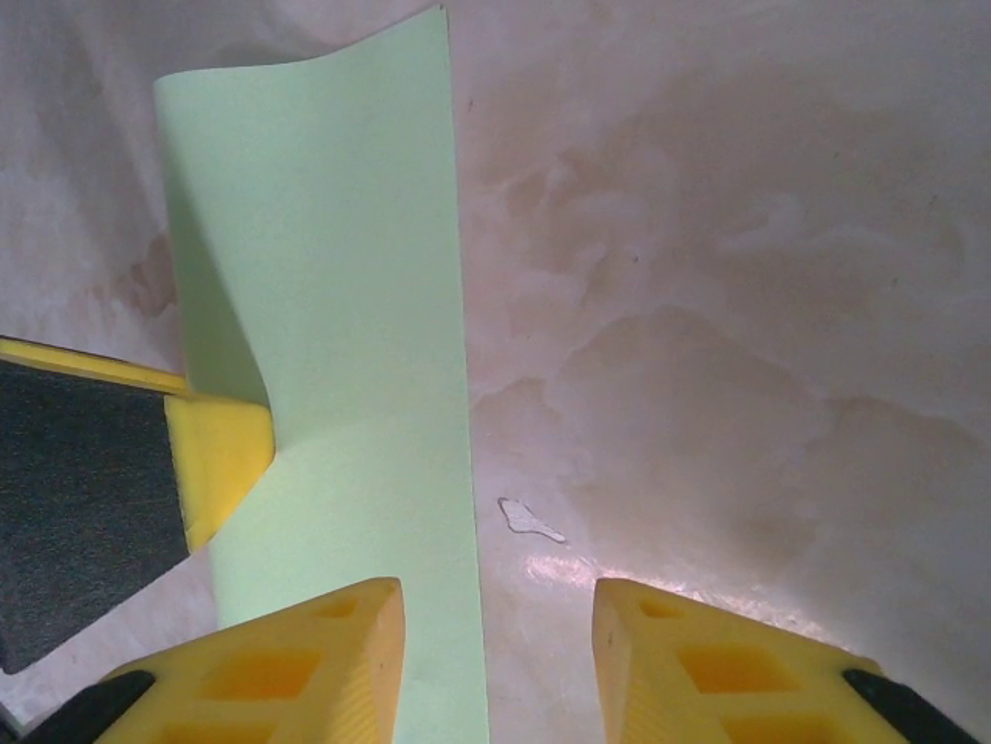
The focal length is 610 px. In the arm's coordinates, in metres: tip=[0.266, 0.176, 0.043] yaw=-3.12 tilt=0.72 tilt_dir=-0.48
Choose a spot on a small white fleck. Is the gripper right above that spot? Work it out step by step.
Small white fleck: at (531, 523)
Where the gripper would land: (603, 540)
Gap right in the image ≈ -0.016 m
Gap up in the image ≈ -0.001 m
Image right, in the arm's axes = (cos(yaw), sin(yaw)) = (cos(-3.12), sin(-3.12)) = (-1.000, -0.022)
Image up, in the arm's axes = (-sin(yaw), cos(yaw)) = (0.022, -1.000)
Move = gap right * image right + gap up * image up = -0.016 * (-1.000, -0.022) + (-0.001) * (0.022, -1.000) = (0.016, 0.001) m
New position = tip + move = (0.266, 0.176) + (0.016, 0.001) = (0.282, 0.177) m
Distance to move = sqrt(0.016^2 + 0.001^2) = 0.016 m
Lined up (within 0.02 m)? 0.016 < 0.02, so yes
